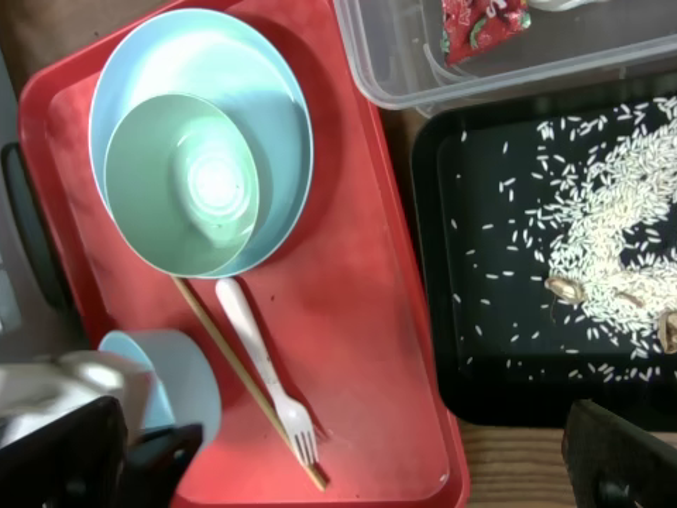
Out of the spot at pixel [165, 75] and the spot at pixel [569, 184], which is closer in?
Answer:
the spot at pixel [569, 184]
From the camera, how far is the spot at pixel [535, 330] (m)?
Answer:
0.290 metres
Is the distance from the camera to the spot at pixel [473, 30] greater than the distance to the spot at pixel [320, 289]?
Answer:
no
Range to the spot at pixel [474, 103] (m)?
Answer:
0.256 metres
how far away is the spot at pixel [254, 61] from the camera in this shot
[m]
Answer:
0.310 metres
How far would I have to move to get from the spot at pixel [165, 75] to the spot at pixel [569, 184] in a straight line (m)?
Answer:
0.286 metres
